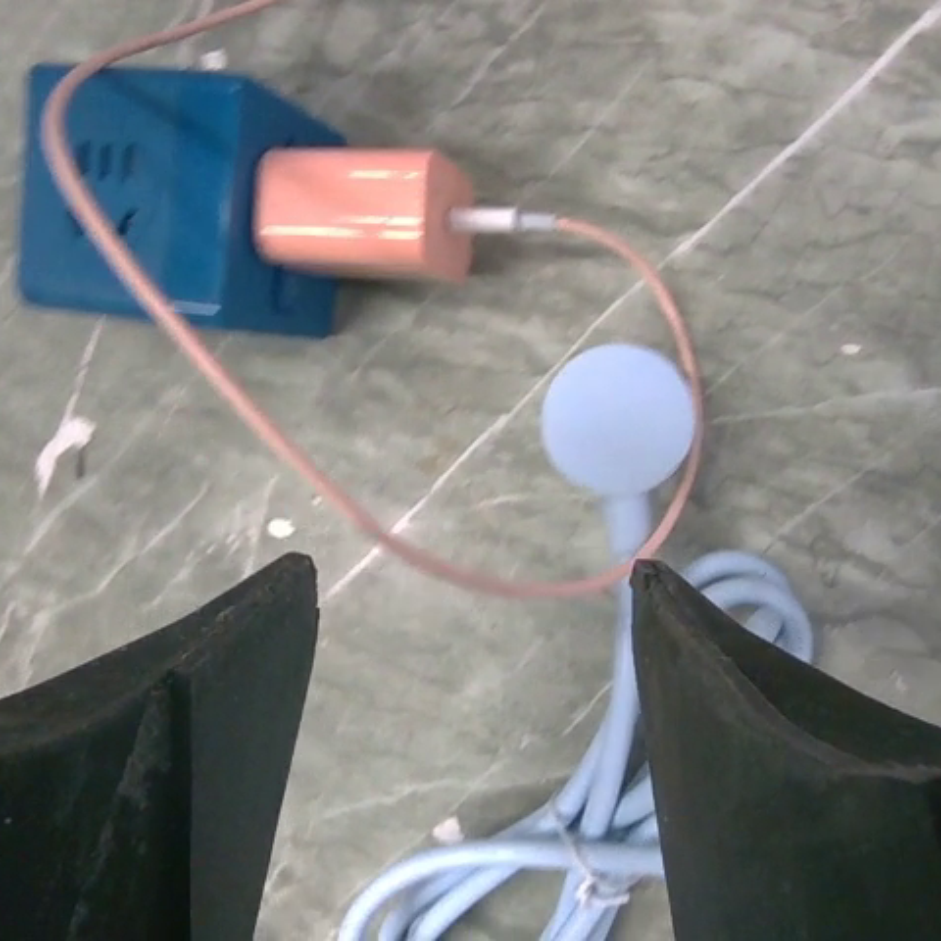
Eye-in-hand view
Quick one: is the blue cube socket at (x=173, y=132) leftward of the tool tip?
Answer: Yes
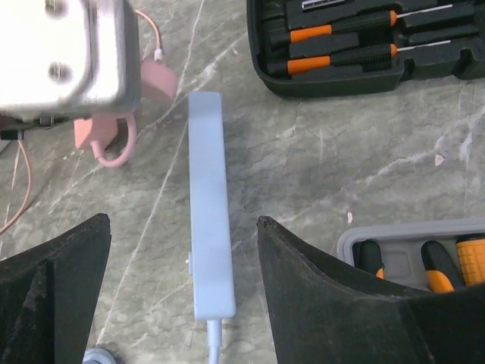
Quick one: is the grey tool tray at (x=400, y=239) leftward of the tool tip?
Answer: No
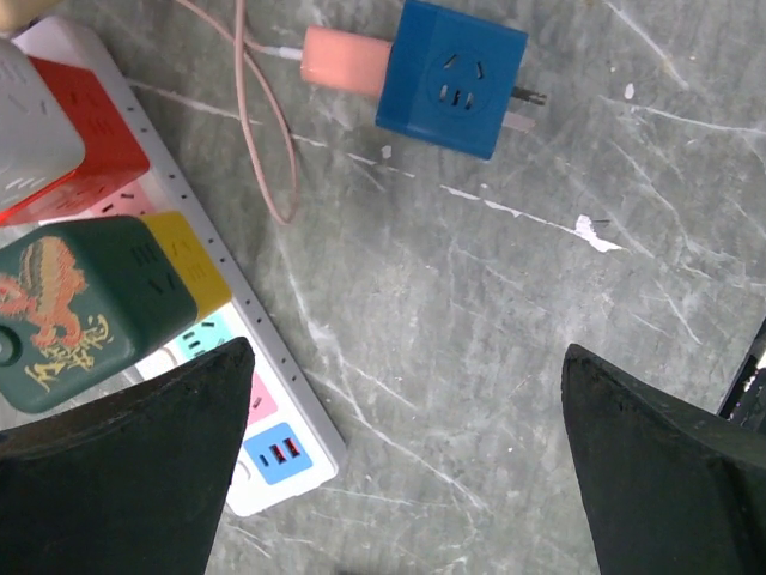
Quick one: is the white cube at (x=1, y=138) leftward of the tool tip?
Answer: Yes
